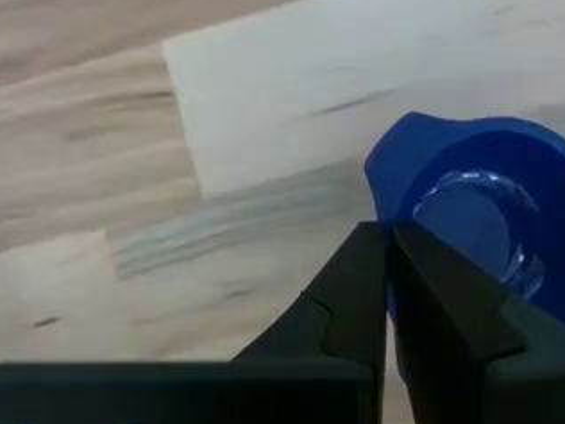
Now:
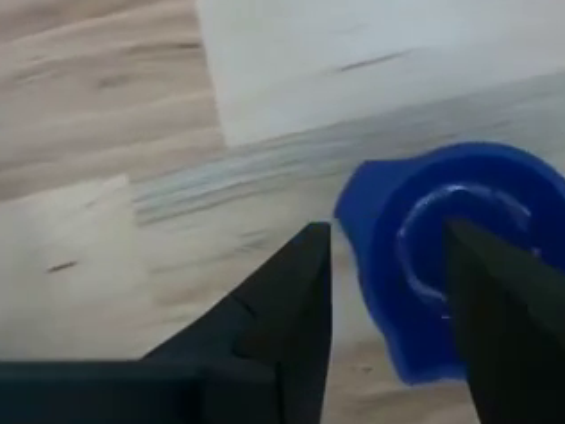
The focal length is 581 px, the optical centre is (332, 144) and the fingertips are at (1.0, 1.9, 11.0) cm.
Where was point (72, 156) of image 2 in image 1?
[47, 211]
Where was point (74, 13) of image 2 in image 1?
[40, 64]
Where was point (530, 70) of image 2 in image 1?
[513, 106]
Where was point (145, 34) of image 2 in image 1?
[116, 84]
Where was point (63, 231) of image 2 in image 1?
[43, 287]
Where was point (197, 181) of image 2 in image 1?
[177, 232]
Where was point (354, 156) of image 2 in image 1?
[336, 201]
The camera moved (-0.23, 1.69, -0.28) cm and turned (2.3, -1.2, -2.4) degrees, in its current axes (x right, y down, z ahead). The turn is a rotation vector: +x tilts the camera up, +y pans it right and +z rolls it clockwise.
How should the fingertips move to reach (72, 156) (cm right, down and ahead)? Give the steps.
Same point in image 1: (47, 211)
Lens distortion: small
Corrected for the turn = (47, 211) rotated by (-2.3, 1.2, 2.4) degrees = (58, 222)
Parallax in y = 222 - 156 = 66 px
Pixels from centre = 222 - 144 = 78 px
Depth = (focal length * move down - pixels from centre * move ahead) / parallax = (581 * 1.69 - 78 * (-0.28)) / 66 = (981.89 - (-21.84)) / 66 = 1003.73 / 66 = 15.2 cm
Right of the camera = (x - centre x) * depth / focal length = (72 - 332) * 15.2 / 581 = -6.8 cm
Down from the camera = (y - centre y) * depth / focal length = (156 - 144) * 15.2 / 581 = 0.3 cm
Offset = (right, down, depth) - fingertips = (-6.8, 0.3, 15.2) - (1.0, 1.9, 11.0) = (-7.8, -1.6, 4.2) cm
Would closing now pinch that exact spot? no
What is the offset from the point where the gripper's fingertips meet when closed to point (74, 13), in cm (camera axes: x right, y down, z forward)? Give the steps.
Same point in image 1: (40, 64)
Lens distortion: small
Corrected for the turn = (40, 64) rotated by (-2.3, 1.2, 2.4) degrees = (60, 77)
Parallax in y = 77 - 13 = 64 px
Pixels from centre = 77 - 144 = -67 px
Depth = (focal length * move down - pixels from centre * move ahead) / parallax = (581 * 1.69 - (-67) * (-0.28)) / 64 = (981.89 - 18.76) / 64 = 963.13 / 64 = 15.0 cm
Right of the camera = (x - centre x) * depth / focal length = (74 - 332) * 15.0 / 581 = -6.7 cm
Down from the camera = (y - centre y) * depth / focal length = (13 - 144) * 15.0 / 581 = -3.4 cm
Offset = (right, down, depth) - fingertips = (-6.7, -3.4, 15.0) - (1.0, 1.9, 11.0) = (-7.7, -5.3, 4.0) cm
Would closing now pinch that exact spot? no
